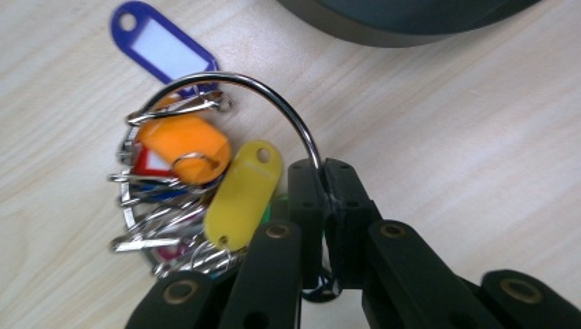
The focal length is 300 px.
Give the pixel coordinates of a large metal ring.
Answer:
(274,96)

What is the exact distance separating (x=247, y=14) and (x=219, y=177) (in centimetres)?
6.7

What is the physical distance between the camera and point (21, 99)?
0.121 metres

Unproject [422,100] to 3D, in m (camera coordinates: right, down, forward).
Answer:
(0.059, -0.029, 0.133)

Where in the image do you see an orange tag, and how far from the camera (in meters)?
(181, 140), 0.111 meters

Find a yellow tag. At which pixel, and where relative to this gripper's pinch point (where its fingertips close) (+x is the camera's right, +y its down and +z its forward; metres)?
(247, 191), offset (-0.027, 0.003, 0.005)

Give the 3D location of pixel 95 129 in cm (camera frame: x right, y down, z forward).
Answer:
(-8.3, -1.5, 12.5)

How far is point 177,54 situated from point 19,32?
6.0 centimetres

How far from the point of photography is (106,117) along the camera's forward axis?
0.125m

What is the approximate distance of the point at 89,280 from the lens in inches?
5.54

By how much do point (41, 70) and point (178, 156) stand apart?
0.069 m

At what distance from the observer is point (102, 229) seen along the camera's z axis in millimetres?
135

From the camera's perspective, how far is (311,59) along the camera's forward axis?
12.6 centimetres

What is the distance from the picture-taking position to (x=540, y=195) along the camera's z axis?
148 mm

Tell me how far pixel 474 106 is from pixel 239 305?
135 mm

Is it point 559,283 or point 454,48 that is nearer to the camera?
point 454,48

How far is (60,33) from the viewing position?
4.59 inches

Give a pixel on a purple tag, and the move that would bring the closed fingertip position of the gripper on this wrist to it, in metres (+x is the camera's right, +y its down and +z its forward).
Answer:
(161, 44), offset (-0.062, -0.056, 0.005)

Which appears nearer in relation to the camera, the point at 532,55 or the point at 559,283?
the point at 532,55

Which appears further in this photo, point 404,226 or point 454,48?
point 454,48

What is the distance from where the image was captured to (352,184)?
0.090 meters
